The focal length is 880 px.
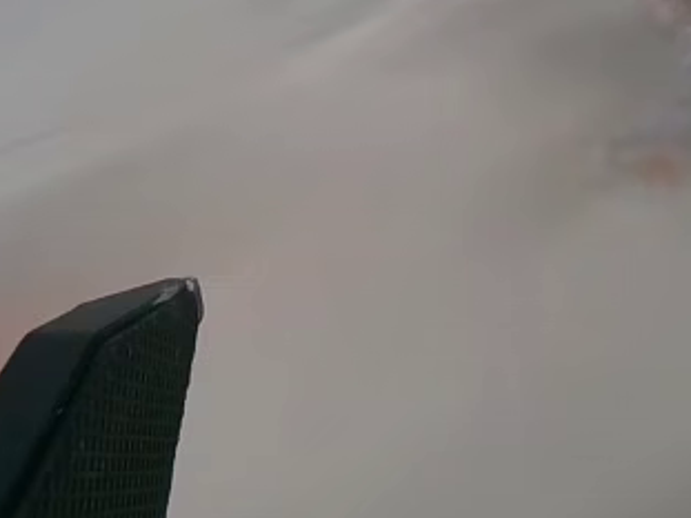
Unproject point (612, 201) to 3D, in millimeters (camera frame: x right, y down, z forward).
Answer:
(70, -15, 224)

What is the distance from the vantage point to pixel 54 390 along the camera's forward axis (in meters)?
0.07

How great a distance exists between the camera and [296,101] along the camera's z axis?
27.8 cm

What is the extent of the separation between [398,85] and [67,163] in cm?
10.4

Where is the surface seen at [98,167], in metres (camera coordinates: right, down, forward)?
(-0.074, -0.028, 0.270)

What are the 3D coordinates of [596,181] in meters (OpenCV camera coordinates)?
(0.067, -0.021, 0.230)

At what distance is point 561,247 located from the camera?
0.710ft

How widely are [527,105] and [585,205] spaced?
0.05 meters

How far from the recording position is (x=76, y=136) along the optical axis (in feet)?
0.93

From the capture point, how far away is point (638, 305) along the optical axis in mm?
200

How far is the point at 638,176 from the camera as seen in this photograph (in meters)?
0.23

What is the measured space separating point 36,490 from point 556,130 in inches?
8.13

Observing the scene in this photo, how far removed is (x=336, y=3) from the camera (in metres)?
0.32

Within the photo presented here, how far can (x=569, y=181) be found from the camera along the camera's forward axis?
23.2cm

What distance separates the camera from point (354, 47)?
293mm

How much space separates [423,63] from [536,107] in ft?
0.15
